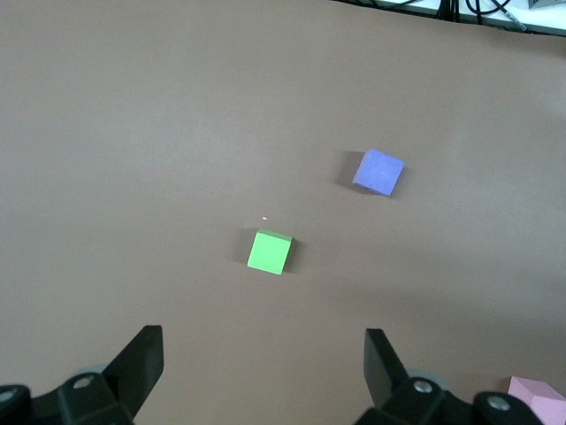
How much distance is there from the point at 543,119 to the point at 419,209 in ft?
0.86

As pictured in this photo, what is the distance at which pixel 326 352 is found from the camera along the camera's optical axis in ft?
2.11

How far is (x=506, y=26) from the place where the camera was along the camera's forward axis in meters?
0.60

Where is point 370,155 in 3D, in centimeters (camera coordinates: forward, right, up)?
(55.2, 13.7, 9.8)

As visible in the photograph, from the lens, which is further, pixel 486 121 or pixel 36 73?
pixel 36 73

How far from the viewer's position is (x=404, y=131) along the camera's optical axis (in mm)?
607

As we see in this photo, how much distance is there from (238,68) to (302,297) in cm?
43.2

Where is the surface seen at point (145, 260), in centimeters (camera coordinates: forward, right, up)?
(64.9, -26.6, -8.4)

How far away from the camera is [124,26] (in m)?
0.62

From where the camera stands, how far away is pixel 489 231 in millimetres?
611

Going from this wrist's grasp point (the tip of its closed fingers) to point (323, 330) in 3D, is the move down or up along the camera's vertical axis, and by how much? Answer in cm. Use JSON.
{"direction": "down", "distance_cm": 15.2}

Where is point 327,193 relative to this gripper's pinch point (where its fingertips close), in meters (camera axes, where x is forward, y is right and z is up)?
(0.457, 0.086, 0.104)

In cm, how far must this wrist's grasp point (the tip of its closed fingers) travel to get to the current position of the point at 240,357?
53.6

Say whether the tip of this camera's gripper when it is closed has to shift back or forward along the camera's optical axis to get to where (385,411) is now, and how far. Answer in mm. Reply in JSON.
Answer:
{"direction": "back", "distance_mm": 77}

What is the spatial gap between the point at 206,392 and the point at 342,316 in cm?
30.4

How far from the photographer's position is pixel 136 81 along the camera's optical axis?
24.68 inches

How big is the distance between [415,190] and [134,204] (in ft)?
1.70

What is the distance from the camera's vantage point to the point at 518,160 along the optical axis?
599mm

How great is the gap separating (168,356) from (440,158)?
0.63 m

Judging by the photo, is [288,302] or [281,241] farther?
[288,302]

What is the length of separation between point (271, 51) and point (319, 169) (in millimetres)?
227

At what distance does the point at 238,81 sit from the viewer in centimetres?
61.6

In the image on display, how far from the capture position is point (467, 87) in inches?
23.45

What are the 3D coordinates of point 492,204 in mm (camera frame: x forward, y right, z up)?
(607, 368, 20)

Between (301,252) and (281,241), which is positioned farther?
(301,252)
